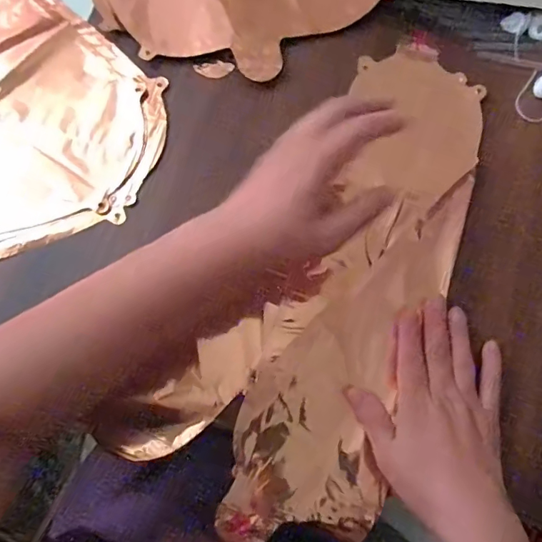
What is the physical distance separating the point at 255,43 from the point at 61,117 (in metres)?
0.188

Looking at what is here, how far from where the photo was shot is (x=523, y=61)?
415 millimetres

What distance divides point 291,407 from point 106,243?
207 millimetres

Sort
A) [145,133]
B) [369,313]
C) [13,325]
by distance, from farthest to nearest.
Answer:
[145,133], [369,313], [13,325]

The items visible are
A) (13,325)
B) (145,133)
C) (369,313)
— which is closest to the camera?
(13,325)

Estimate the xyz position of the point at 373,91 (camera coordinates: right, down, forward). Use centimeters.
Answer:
(9.4, -16.3, 41.1)

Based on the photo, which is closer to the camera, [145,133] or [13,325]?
[13,325]

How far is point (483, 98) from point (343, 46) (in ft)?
0.448

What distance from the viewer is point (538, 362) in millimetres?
347

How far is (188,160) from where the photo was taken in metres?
0.400

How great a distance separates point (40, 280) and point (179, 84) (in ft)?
0.696

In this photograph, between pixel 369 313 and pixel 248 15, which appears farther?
pixel 248 15

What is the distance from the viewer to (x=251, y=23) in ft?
1.392

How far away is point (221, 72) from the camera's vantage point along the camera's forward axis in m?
0.418

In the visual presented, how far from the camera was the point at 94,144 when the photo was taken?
404mm

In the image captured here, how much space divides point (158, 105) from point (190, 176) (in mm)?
74

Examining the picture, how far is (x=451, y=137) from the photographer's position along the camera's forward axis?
1.311 feet

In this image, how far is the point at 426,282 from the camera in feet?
1.201

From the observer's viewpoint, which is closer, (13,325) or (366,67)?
(13,325)

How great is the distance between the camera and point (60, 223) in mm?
383

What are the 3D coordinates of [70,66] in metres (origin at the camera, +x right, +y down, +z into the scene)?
(-0.183, -0.186, 0.420)

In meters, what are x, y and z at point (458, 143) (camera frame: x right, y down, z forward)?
(0.167, -0.112, 0.397)

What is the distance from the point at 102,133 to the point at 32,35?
4.87 inches
